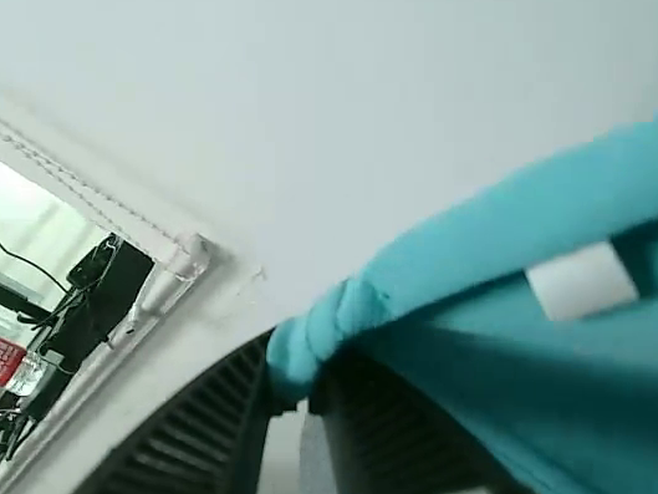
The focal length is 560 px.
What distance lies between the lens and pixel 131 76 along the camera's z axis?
22.23 inches

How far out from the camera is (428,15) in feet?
1.634

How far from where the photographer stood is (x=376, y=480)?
0.086 metres

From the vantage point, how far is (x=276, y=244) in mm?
664

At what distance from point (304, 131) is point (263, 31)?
103mm

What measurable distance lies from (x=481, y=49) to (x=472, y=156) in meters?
0.109

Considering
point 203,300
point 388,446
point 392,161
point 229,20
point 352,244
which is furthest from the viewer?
point 203,300

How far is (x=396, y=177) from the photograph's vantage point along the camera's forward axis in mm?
599

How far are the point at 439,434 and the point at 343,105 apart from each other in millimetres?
490

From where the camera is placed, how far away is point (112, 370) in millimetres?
816

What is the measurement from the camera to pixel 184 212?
2.128 ft

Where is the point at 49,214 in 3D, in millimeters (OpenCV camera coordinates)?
(-466, -54, 941)

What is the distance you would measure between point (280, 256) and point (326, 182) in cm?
12.0

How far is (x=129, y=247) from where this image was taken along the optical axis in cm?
78.0

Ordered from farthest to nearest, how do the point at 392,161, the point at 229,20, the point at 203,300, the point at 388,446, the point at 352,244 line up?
1. the point at 203,300
2. the point at 352,244
3. the point at 392,161
4. the point at 229,20
5. the point at 388,446

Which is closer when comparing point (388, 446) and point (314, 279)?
point (388, 446)

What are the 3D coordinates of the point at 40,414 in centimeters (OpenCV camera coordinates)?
(-46.7, 27.2, 91.8)

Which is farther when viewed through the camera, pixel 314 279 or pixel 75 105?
pixel 314 279

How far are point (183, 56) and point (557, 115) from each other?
369 millimetres

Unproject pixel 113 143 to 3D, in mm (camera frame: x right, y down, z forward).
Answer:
(-233, -112, 610)

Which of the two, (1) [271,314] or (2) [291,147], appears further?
(1) [271,314]

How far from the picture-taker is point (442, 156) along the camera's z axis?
580 millimetres

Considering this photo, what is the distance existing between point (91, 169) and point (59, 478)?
66.1 cm
